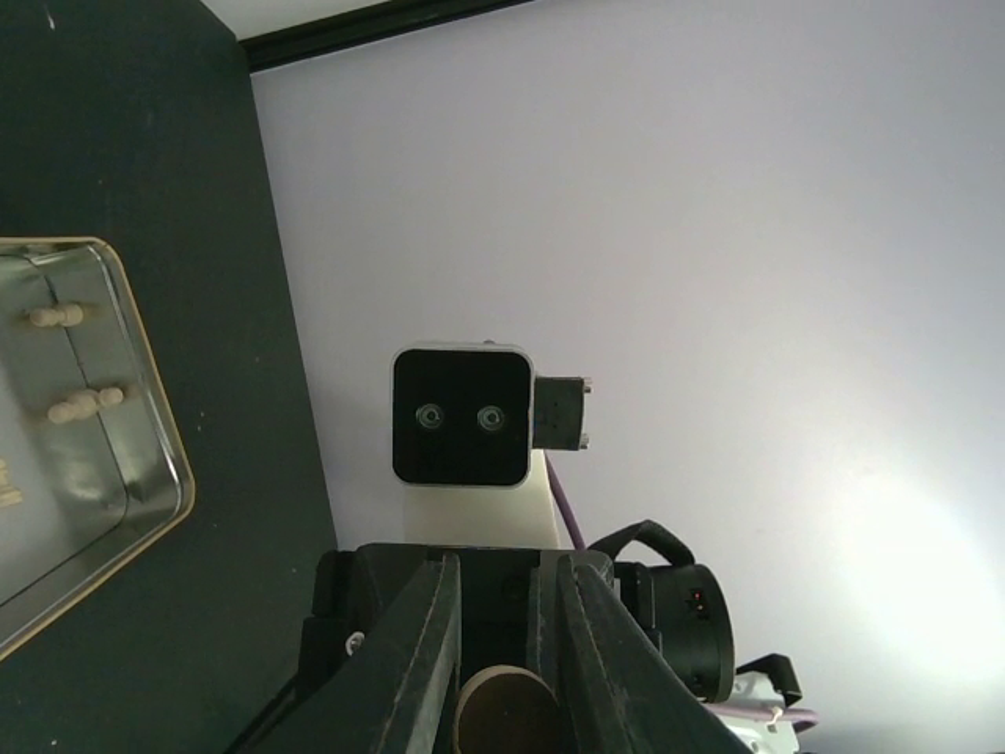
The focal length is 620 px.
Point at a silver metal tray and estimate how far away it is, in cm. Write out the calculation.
Location: (96, 475)
Edge pixels: (97, 241), (97, 586)
Span in the image = 586 - 241 = 345 px
Physical span: about 20.1 cm
Depth = focal length * physical span / span in the image = 620 * 20.1 / 345 = 36.1 cm
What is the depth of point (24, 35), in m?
0.407
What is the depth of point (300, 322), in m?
0.787
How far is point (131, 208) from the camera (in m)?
0.481
